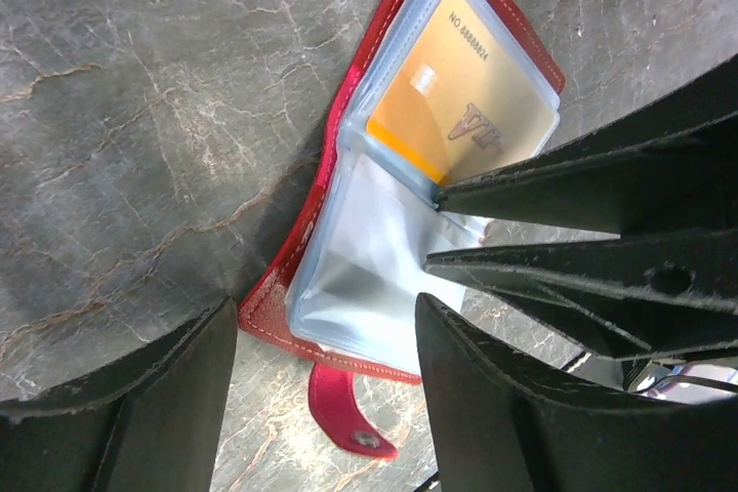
Q: Q: how far are the fingertips from the red card holder near <263, 322> in metres?
A: 0.025 meters
Q: 0.03 meters forward along the gripper axis — would that still leave it short of the gold card?
A: Yes
Q: Tell me the sideways offset of the gold card relative to the end effector. [metres]
A: Right by 0.054 meters
